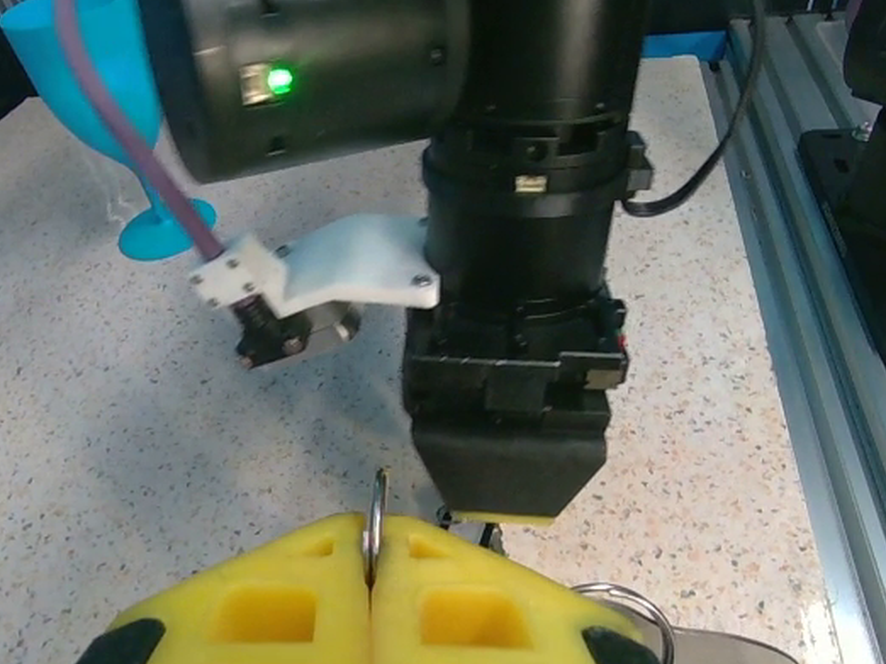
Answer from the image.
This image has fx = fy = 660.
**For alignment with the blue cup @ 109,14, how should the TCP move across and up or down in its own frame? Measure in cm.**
Shift 14.8 cm to the left and 5.4 cm up.

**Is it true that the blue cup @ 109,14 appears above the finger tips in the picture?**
Yes.

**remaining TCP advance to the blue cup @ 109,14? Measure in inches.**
Roughly 12.9 in.

